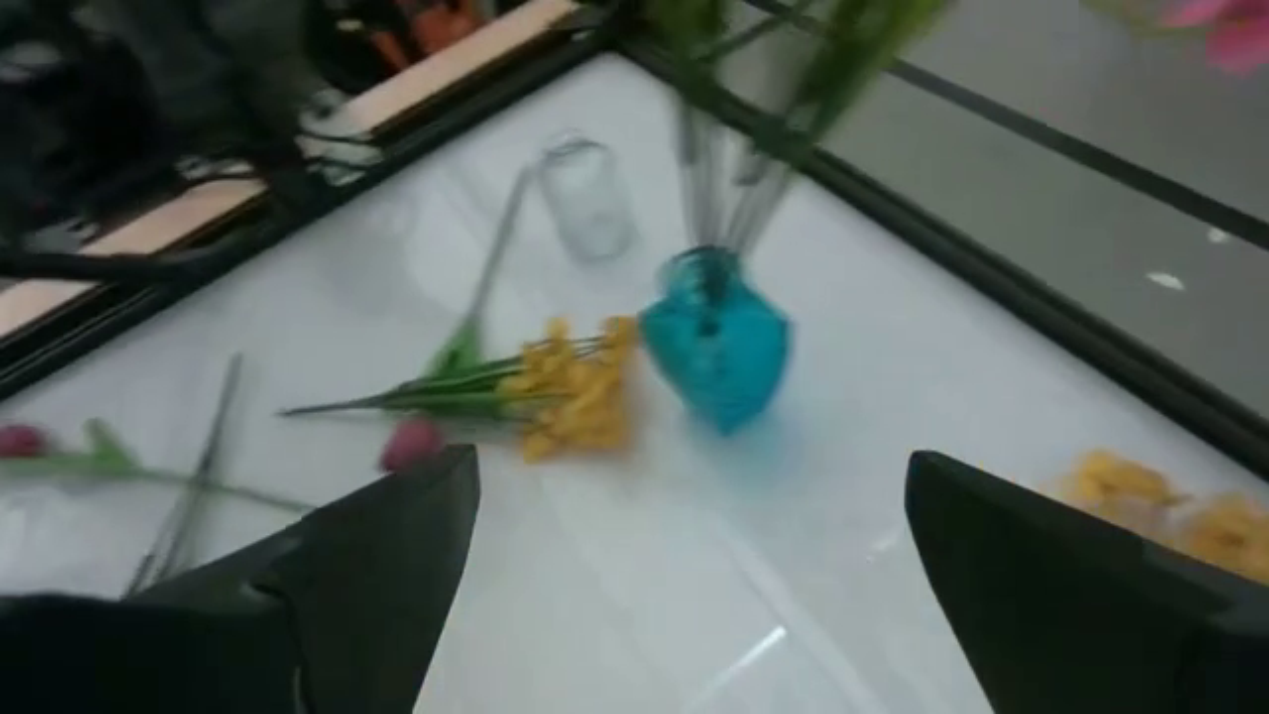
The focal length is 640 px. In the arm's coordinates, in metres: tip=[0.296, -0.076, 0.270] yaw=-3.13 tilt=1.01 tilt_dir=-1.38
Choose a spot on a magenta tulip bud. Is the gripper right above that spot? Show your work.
Magenta tulip bud: at (417, 443)
Going straight down, the gripper lands at: (801, 704)
Gap right in the picture ~ -0.225 m
Gap up in the picture ~ 0.155 m
Picture right, in the arm's axes = (cos(yaw), sin(yaw)) = (cos(-3.13), sin(-3.13)) = (-1.000, -0.012)
Picture up, in the arm's axes = (-sin(yaw), cos(yaw)) = (0.012, -1.000)
Move = gap right * picture right + gap up * picture up = -0.225 * (-1.000, -0.012) + 0.155 * (0.012, -1.000) = (0.227, -0.152) m
Goal = tip + move = (0.296, -0.076) + (0.227, -0.152) = (0.523, -0.228) m
Length of the move = sqrt(0.227**2 + (-0.152)**2) = 0.273 m
Lined up (within 0.02 m)? 0.273 >= 0.02, so no
